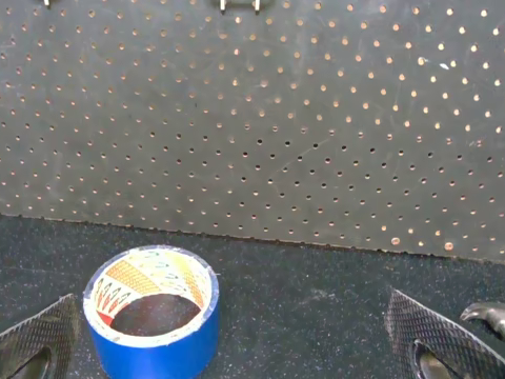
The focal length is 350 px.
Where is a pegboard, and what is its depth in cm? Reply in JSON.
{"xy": [336, 122], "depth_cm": 30.2}
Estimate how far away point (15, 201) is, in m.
0.379
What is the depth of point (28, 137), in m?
0.348
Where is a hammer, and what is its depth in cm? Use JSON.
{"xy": [504, 319], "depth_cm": 26.1}
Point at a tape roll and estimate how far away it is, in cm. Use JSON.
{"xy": [156, 340], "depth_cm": 20.2}
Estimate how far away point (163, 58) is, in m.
0.301
